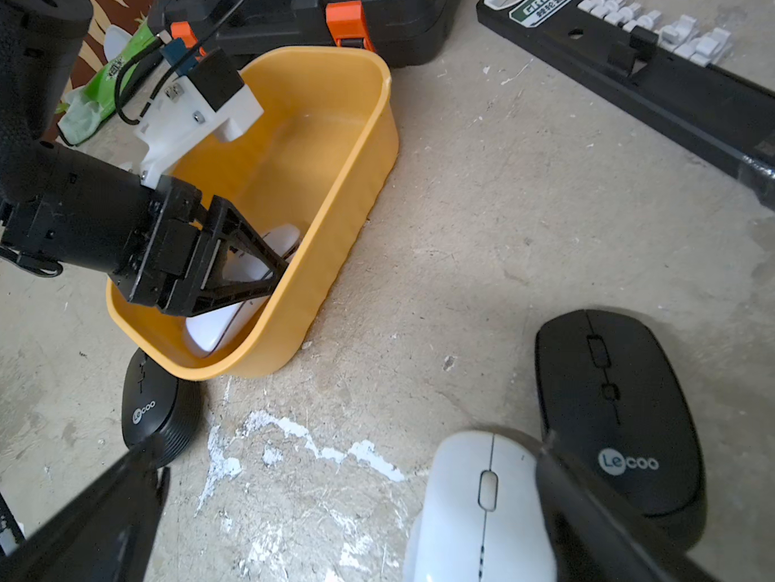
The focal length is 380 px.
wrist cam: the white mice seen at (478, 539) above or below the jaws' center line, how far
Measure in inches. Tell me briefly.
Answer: You need 3.8 inches down.
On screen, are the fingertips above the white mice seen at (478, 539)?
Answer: Yes.
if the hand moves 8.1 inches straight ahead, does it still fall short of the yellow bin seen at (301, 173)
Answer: yes
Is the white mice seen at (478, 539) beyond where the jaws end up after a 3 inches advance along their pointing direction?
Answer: no
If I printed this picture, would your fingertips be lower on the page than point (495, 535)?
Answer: No.
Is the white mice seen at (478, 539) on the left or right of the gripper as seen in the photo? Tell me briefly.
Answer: Right.
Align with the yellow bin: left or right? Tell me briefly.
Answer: That's left.
